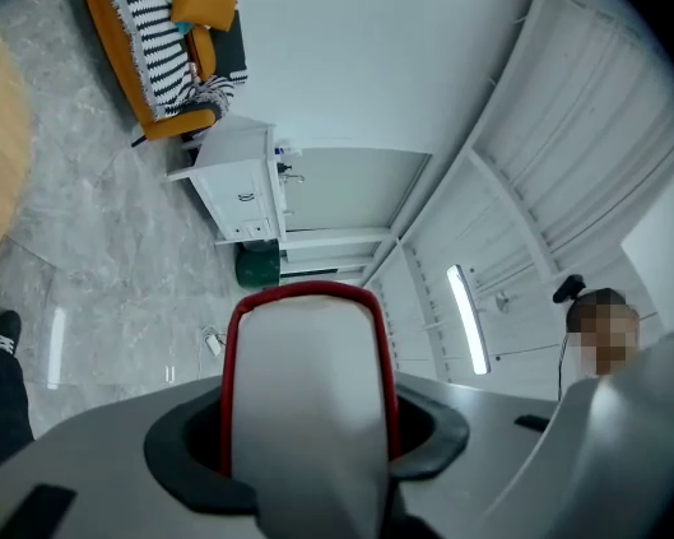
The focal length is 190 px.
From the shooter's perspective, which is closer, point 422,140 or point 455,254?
point 422,140

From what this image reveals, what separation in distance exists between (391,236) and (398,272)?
0.698 m

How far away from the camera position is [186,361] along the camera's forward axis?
41.12 inches

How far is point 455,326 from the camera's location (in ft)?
7.672

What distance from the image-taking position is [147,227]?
2.648 feet

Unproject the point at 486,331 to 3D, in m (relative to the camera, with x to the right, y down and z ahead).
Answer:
(1.648, 0.647, 1.826)

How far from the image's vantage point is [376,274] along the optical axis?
4.325 m

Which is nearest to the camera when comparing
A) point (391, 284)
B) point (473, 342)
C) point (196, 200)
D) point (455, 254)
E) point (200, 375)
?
point (200, 375)

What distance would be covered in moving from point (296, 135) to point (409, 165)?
1.388m

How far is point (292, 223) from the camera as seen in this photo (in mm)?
2834

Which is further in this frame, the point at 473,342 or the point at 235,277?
the point at 235,277

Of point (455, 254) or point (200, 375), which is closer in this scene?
point (200, 375)

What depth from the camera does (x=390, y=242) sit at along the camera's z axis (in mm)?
3496

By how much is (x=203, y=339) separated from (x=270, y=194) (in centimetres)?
137.3

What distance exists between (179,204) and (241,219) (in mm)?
580

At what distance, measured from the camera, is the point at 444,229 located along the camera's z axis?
247.3cm

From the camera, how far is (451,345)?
7.833 ft

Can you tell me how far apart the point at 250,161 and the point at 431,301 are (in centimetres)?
290.6

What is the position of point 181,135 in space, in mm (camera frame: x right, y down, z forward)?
(-1245, -1165, 1126)

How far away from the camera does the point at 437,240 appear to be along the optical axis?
102.81 inches

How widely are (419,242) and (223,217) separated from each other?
275.9cm

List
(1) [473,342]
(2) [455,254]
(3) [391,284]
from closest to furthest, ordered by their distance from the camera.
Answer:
(1) [473,342], (2) [455,254], (3) [391,284]

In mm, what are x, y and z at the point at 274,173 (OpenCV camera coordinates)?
(-436, -705, 1286)
